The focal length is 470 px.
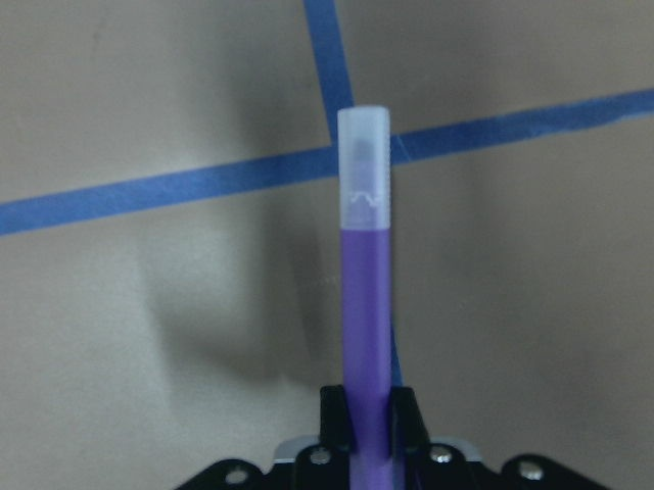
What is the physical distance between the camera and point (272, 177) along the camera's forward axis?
0.180 m

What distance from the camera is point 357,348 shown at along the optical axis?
141 mm

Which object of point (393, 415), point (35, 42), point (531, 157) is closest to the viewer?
point (393, 415)

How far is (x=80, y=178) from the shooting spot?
0.568 feet

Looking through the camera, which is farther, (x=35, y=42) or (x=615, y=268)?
(x=615, y=268)

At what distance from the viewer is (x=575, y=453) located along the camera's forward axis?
0.208 metres

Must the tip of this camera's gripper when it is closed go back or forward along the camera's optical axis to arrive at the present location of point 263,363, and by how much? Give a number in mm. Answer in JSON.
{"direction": "forward", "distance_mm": 29}

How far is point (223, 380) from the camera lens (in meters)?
0.188

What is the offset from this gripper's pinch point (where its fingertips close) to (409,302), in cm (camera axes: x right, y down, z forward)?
(2.0, -3.5, 3.2)

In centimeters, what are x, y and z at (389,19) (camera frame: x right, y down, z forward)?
(2.3, -8.6, 17.9)

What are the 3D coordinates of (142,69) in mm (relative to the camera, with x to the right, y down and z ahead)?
(-68, -64, 171)

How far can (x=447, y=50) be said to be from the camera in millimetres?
183

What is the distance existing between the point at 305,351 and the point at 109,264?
0.268ft

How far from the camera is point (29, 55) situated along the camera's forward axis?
0.166 meters

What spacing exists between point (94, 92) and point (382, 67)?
4.18 inches

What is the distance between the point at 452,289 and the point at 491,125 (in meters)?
0.067

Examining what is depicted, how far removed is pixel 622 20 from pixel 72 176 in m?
0.222

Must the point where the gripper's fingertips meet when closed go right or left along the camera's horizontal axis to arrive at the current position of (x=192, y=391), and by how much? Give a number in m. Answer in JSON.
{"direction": "left", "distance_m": 0.067}

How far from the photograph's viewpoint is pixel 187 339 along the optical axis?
0.605 ft

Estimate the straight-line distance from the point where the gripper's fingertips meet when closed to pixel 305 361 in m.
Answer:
0.039

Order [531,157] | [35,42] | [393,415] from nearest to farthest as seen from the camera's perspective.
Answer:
[393,415], [35,42], [531,157]

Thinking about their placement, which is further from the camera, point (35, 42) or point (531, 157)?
point (531, 157)

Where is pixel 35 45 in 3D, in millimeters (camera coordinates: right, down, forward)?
(-104, -71, 166)

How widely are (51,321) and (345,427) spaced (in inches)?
4.77

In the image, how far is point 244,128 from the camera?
0.583ft

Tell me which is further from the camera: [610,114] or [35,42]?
[610,114]

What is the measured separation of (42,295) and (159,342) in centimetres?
4.6
